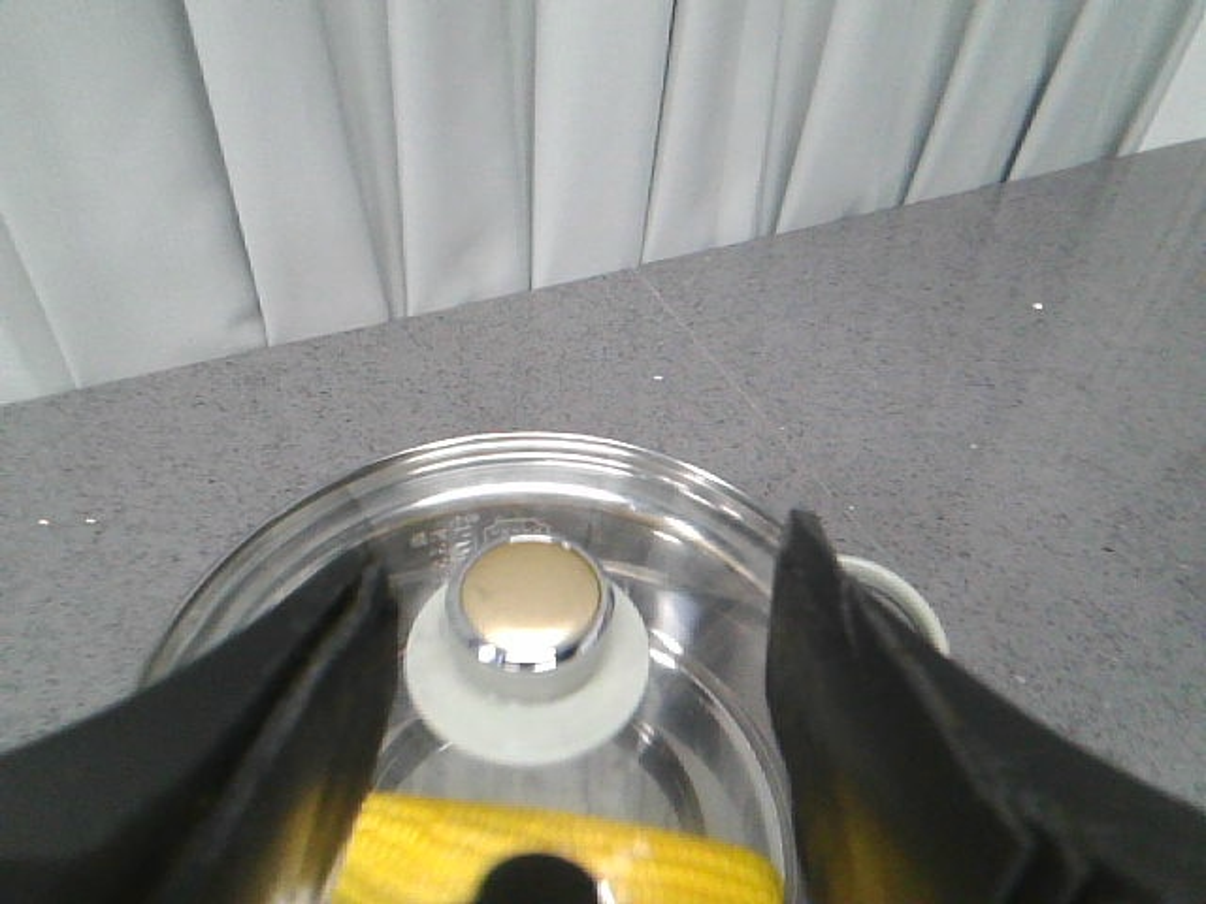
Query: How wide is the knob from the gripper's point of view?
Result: approx. 2.3 in
